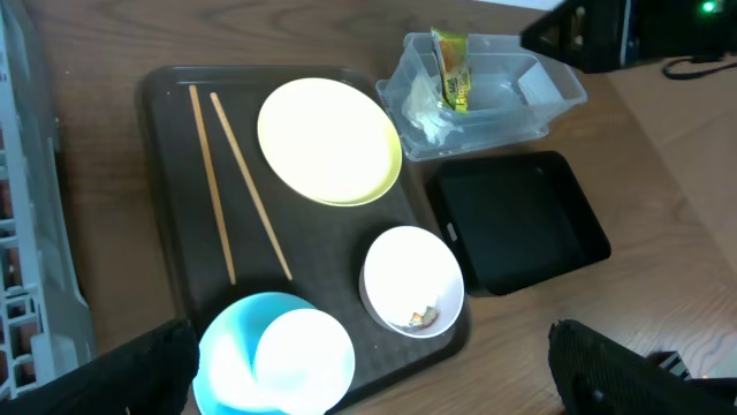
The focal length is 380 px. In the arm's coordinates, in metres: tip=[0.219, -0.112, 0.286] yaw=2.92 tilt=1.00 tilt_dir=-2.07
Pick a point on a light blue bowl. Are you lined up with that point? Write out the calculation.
Light blue bowl: pixel (223, 385)
Spot straight below the gripper: (252, 380)
Gap right in the picture ≈ -0.013 m
Gap up in the picture ≈ -0.002 m
Picture right, in the arm's axes = (cos(yaw), sin(yaw)) = (cos(2.92), sin(2.92)) = (-0.976, 0.220)
Picture up, in the arm's axes = (-sin(yaw), cos(yaw)) = (-0.220, -0.976)
Move = gap right × picture right + gap up × picture up = -0.013 × (-0.976, 0.220) + (-0.002) × (-0.220, -0.976) = (0.013, -0.001) m
Goal = tip + move = (0.219, -0.112) + (0.013, -0.001) = (0.232, -0.113) m
Length of the move = √(0.013² + (-0.001)²) = 0.013 m
Lined up (within 0.02 m)? 0.013 < 0.02, so yes
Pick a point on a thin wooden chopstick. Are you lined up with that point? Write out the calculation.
Thin wooden chopstick: pixel (213, 96)
Spot straight below the gripper: (252, 380)
Gap right in the picture ≈ -0.081 m
Gap up in the picture ≈ 0.305 m
Picture right, in the arm's axes = (cos(yaw), sin(yaw)) = (cos(2.92), sin(2.92)) = (-0.976, 0.220)
Picture up, in the arm's axes = (-sin(yaw), cos(yaw)) = (-0.220, -0.976)
Move = gap right × picture right + gap up × picture up = -0.081 × (-0.976, 0.220) + 0.305 × (-0.220, -0.976) = (0.012, -0.316) m
Goal = tip + move = (0.219, -0.112) + (0.012, -0.316) = (0.231, -0.428) m
Length of the move = √(0.012² + (-0.316)²) = 0.316 m
Lined up (within 0.02 m)? 0.316 ≥ 0.02, so no
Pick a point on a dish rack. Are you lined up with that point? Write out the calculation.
Dish rack: pixel (47, 334)
Spot straight below the gripper: (252, 380)
Gap right in the picture ≈ -0.122 m
Gap up in the picture ≈ 0.020 m
Picture right, in the arm's axes = (cos(yaw), sin(yaw)) = (cos(2.92), sin(2.92)) = (-0.976, 0.220)
Picture up, in the arm's axes = (-sin(yaw), cos(yaw)) = (-0.220, -0.976)
Move = gap right × picture right + gap up × picture up = -0.122 × (-0.976, 0.220) + 0.020 × (-0.220, -0.976) = (0.115, -0.046) m
Goal = tip + move = (0.219, -0.112) + (0.115, -0.046) = (0.334, -0.158) m
Length of the move = √(0.115² + (-0.046)²) = 0.124 m
Lined up (within 0.02 m)? 0.124 ≥ 0.02, so no
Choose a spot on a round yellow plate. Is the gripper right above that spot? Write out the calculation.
Round yellow plate: pixel (328, 138)
Spot straight below the gripper: (252, 380)
Gap right in the picture ≈ 0.062 m
Gap up in the picture ≈ 0.286 m
Picture right, in the arm's axes = (cos(yaw), sin(yaw)) = (cos(2.92), sin(2.92)) = (-0.976, 0.220)
Picture up, in the arm's axes = (-sin(yaw), cos(yaw)) = (-0.220, -0.976)
Move = gap right × picture right + gap up × picture up = 0.062 × (-0.976, 0.220) + 0.286 × (-0.220, -0.976) = (-0.123, -0.265) m
Goal = tip + move = (0.219, -0.112) + (-0.123, -0.265) = (0.096, -0.377) m
Length of the move = √((-0.123)² + (-0.265)²) = 0.292 m
Lined up (within 0.02 m)? 0.292 ≥ 0.02, so no
